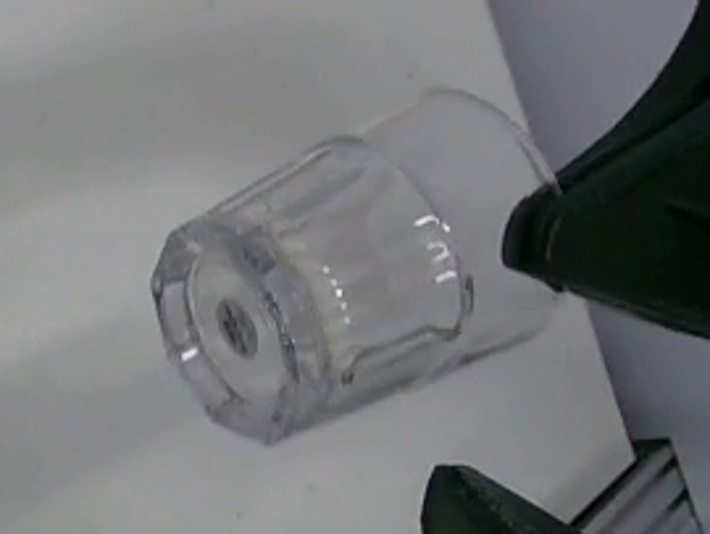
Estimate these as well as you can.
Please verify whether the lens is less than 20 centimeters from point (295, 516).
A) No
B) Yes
A
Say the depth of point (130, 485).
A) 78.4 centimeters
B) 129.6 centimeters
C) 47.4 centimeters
C
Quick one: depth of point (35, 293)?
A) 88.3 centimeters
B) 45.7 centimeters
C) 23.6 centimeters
B
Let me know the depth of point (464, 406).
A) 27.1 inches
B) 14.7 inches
A
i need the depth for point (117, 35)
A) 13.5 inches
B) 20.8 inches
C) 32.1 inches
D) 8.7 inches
B
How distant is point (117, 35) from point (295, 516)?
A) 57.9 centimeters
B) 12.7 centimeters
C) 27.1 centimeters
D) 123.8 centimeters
C
